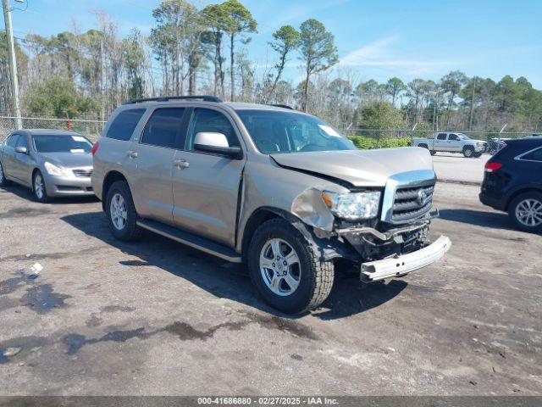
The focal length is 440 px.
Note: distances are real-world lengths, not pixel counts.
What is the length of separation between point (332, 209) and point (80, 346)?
7.46 feet

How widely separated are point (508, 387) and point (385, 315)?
1259 millimetres

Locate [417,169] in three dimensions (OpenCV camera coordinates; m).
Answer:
(1.44, -0.34, 4.27)

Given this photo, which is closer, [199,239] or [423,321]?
[423,321]

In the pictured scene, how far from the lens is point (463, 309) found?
14.5 feet

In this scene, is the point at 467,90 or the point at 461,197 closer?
the point at 461,197

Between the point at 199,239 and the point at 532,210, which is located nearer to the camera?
the point at 199,239

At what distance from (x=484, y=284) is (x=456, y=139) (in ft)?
106

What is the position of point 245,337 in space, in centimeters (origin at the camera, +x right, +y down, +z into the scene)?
(-21, 111, 364)

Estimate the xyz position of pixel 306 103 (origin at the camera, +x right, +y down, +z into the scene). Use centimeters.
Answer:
(444, -1229, 5400)

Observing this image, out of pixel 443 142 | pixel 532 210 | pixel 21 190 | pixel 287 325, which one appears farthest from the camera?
pixel 443 142

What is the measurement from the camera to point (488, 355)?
11.5 ft

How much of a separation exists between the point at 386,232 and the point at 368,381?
131 centimetres

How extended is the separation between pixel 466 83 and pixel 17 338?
273ft

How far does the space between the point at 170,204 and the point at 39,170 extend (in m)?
5.51

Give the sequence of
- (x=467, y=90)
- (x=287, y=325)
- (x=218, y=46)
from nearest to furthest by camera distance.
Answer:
(x=287, y=325), (x=218, y=46), (x=467, y=90)

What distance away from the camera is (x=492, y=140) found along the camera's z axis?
3531 centimetres

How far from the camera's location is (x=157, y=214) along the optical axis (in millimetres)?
5586

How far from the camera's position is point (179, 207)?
5.16 meters

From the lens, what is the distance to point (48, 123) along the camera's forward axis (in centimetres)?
2405

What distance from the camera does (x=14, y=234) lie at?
6.77m

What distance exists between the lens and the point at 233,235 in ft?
14.7

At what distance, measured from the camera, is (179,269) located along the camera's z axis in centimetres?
529
